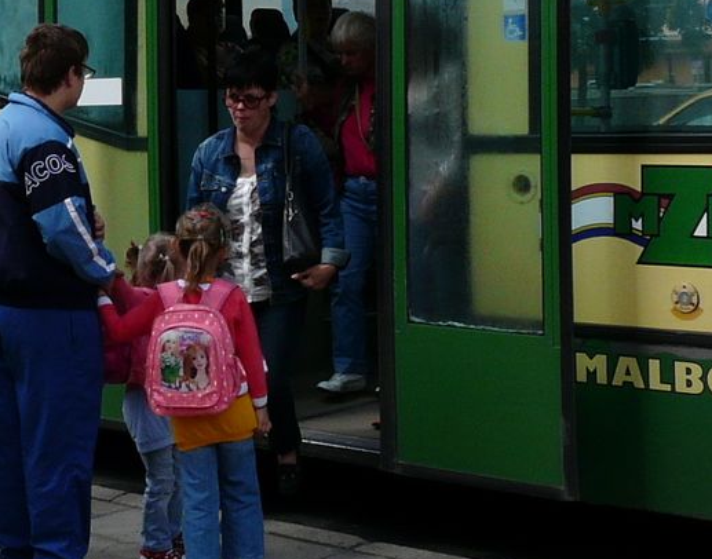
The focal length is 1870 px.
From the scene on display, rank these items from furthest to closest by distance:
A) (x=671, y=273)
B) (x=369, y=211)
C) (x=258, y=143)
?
(x=369, y=211) > (x=258, y=143) > (x=671, y=273)

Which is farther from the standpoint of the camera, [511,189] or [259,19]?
[259,19]

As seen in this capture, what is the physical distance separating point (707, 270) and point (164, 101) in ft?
9.14

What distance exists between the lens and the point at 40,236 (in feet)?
21.0

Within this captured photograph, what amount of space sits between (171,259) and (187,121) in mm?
2196

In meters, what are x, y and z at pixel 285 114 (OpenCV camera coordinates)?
(-0.35, -0.82, 9.40)

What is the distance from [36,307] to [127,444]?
354 centimetres

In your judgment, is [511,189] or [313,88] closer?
[511,189]

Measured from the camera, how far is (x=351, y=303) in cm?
861

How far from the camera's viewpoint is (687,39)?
6092 millimetres

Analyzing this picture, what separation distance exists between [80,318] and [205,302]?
0.45 metres

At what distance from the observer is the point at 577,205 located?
6432mm

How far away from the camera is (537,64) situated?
6458mm

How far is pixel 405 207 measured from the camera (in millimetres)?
6982

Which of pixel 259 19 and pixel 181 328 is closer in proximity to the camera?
pixel 181 328

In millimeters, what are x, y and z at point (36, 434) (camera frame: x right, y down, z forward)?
(-1097, 533, 6535)

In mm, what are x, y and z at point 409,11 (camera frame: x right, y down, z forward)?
(198, -989, 6914)

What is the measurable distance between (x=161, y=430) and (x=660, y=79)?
221cm

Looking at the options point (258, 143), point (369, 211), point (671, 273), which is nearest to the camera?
point (671, 273)

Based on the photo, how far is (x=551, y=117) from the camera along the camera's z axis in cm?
636

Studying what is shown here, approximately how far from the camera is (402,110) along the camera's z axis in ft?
22.8

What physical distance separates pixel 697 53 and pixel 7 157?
232 cm

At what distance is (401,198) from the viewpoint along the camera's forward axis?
6.99 meters
